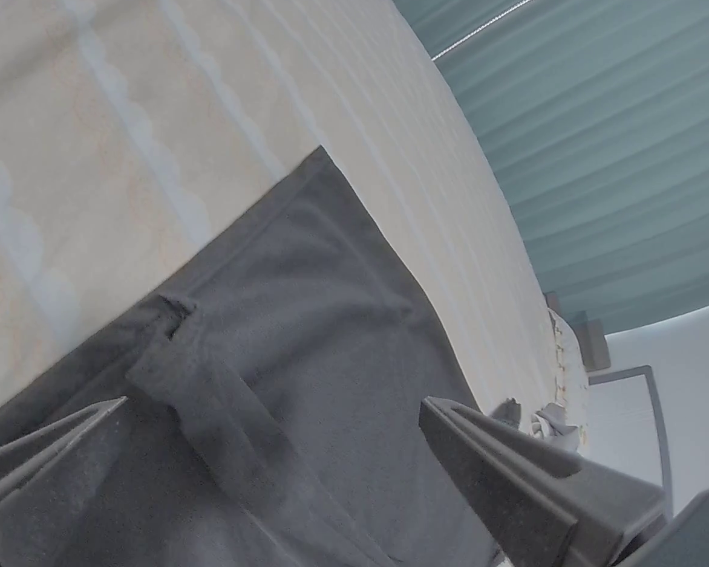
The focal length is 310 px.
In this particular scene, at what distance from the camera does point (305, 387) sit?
0.554ft

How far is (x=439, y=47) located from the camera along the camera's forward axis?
1161 millimetres

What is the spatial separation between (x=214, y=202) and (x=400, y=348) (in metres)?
0.18

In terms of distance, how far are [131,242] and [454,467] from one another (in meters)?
0.15

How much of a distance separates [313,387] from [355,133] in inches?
9.82

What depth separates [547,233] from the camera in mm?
1469

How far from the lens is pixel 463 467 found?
0.262 feet

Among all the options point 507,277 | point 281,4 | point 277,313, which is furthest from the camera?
point 507,277

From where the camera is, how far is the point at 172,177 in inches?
5.34

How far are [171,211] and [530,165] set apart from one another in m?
1.56

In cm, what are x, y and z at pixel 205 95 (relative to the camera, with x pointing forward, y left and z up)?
(16.2, 8.9, 11.9)

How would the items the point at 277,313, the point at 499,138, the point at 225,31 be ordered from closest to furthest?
1. the point at 277,313
2. the point at 225,31
3. the point at 499,138

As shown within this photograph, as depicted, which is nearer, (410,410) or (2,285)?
(2,285)

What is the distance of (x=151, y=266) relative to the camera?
0.12m

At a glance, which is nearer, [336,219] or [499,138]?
[336,219]

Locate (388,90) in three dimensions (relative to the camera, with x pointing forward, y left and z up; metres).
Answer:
(0.439, -0.064, 0.291)

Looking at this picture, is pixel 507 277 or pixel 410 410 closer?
pixel 410 410

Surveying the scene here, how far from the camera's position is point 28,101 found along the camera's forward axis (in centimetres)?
7.7

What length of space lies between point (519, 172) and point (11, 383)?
1.65 m

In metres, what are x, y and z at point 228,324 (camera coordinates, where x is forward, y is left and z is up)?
(0.139, 0.058, -0.020)

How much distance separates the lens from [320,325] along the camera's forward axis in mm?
191

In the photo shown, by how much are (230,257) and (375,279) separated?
4.93 inches

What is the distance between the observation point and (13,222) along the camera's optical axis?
73mm
